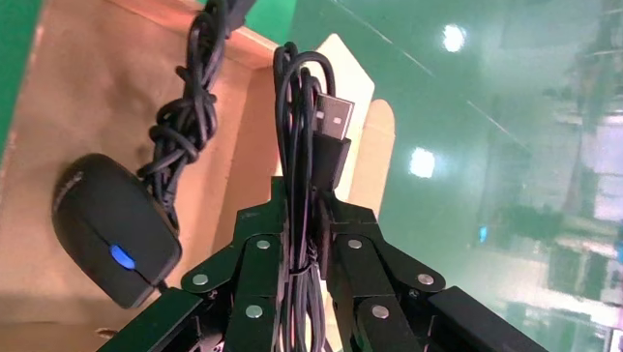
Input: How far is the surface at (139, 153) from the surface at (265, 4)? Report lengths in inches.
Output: I get 6.5 inches.
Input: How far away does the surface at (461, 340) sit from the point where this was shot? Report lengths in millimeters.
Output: That's 90 millimeters.
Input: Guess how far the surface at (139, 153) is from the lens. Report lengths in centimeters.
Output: The depth is 28.8 centimeters.
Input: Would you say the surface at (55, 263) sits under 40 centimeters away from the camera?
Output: yes
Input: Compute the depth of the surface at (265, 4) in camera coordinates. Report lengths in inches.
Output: Roughly 14.0 inches from the viewpoint.
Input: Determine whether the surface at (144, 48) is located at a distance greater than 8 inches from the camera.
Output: yes
